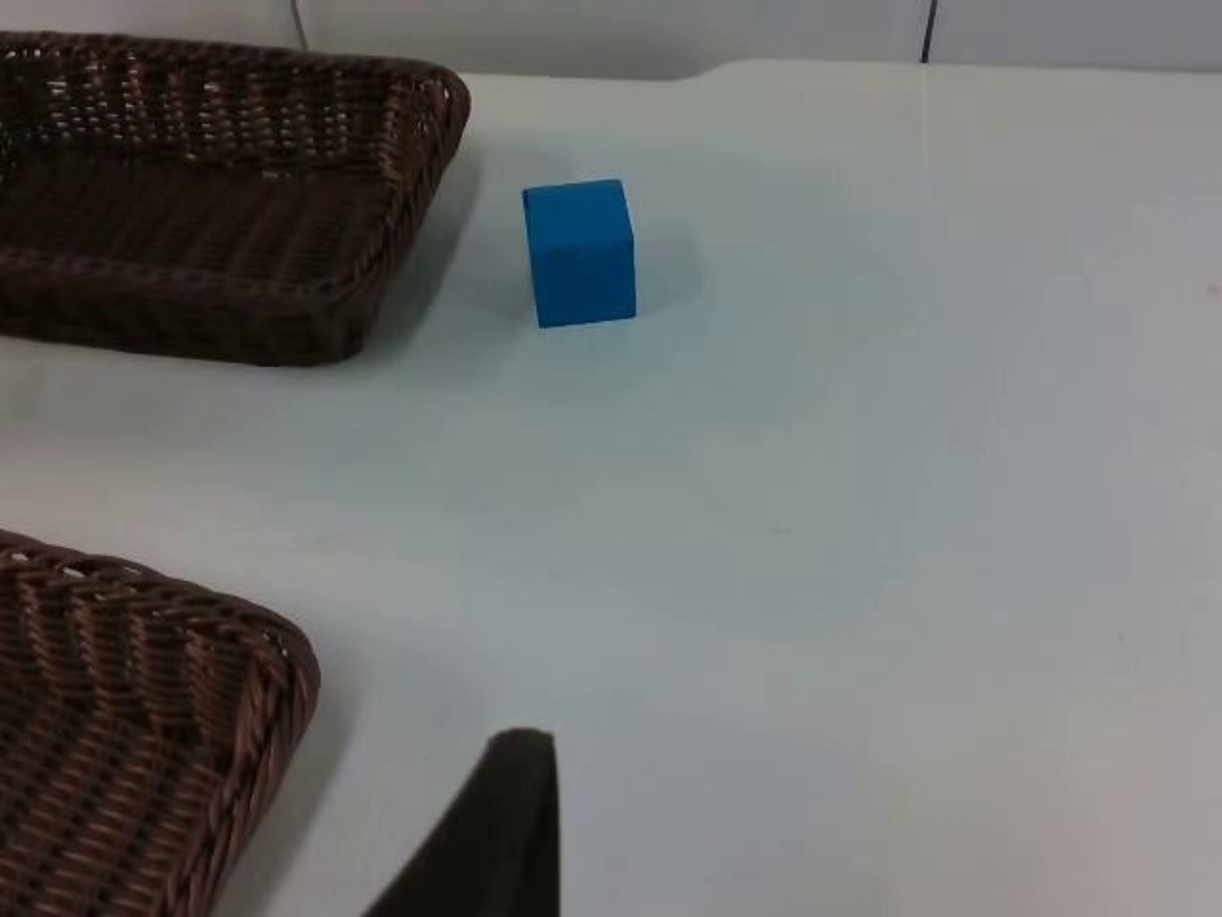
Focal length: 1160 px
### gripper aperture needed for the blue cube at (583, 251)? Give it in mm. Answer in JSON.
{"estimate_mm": 50}

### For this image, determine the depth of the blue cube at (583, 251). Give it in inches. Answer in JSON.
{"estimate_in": 21.6}

